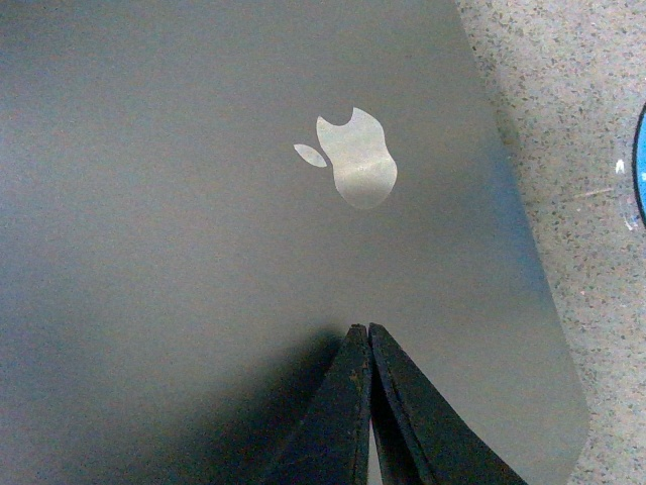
Prompt: what is distance of the point at 203,202 to the camera
Response: I'd say 3.4 in.

Prompt: i need the depth for the spot at pixel 109,105
Response: Depth: 3.0 in.

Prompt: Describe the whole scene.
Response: A closed grey laptop with a shiny Apple logo fills most of the view, lying on a pale speckled surface. The dark tips of a gripper reach in from the bottom and cast a shadow. Part of a blue item with a curved edge shows at the right.

Prompt: What's the distance to the spot at pixel 156,266 from the camera position?
Response: Approximately 3.1 in.

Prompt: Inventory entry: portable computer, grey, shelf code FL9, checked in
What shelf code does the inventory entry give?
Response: FL9

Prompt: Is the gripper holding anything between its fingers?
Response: No, nothing visible

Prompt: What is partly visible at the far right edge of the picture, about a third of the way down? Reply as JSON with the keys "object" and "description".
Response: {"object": "unclear", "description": "a blue item with a dark curved rim and a clear, shiny edge, mostly cut off by the frame"}

